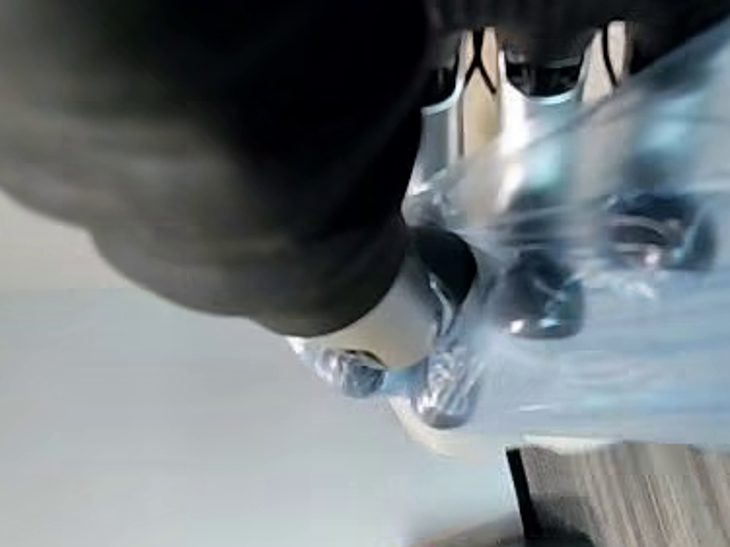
**Question:** In terms of distance to the camera, which is greater: the spot at (639, 78) or the spot at (390, 542)?
**Answer:** The spot at (390, 542)

**Question:** Is the spot at (620, 199) more remote from the camera than the spot at (16, 450)? Reply YES or NO.
**Answer:** NO

**Question:** If I'm looking through this camera, how far away is the spot at (36, 401)? (Unit: centimeters)
**Answer:** 139cm

**Question:** What is the depth value of the spot at (306, 520)? (Unit: centimeters)
**Answer:** 145cm

**Question:** Please compute the straight-line distance between the spot at (390, 542) and the spot at (236, 546). (Unit: centimeters)
**Answer:** 37cm

**Question:** How far does the spot at (236, 546) lie from the point of view of this shot? (Unit: centimeters)
**Answer:** 139cm

